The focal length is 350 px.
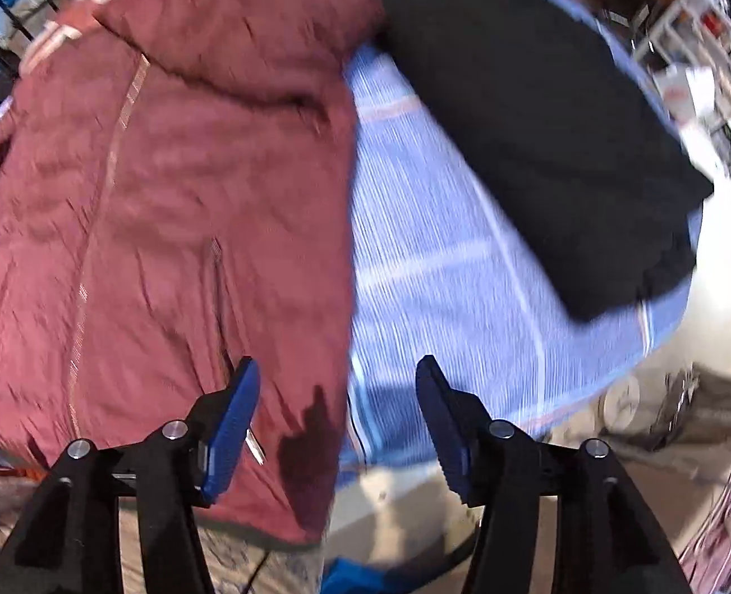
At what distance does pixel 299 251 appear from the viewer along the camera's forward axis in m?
0.265

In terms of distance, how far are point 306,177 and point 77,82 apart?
1.243 ft

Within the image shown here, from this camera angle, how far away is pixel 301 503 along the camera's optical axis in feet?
0.720

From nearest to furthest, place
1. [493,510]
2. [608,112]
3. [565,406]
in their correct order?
[493,510] → [608,112] → [565,406]

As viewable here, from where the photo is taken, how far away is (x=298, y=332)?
25.1cm

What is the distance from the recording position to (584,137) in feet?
0.721

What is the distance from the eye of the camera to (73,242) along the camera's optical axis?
24.6 cm

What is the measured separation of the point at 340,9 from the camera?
25.7 cm

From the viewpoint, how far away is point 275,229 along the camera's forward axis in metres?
0.267

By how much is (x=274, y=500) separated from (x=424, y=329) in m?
0.177

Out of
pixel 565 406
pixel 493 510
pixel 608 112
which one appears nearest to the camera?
pixel 493 510

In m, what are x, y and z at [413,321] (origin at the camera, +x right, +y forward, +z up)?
(0.038, 0.272, -0.019)

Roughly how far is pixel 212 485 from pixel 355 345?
20.8cm

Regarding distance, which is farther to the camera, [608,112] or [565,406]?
[565,406]

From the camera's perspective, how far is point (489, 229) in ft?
0.939

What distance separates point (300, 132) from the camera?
0.286 metres

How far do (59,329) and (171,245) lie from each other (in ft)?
0.447

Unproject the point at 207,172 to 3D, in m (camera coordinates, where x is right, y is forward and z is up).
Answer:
(-0.141, 0.272, 0.111)

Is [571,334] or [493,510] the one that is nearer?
[493,510]

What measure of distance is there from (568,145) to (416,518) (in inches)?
39.00

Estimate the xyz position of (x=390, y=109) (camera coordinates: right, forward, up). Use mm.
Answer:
(27, 302, 182)

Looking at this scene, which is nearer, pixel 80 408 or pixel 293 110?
pixel 80 408

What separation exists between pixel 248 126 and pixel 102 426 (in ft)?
1.002
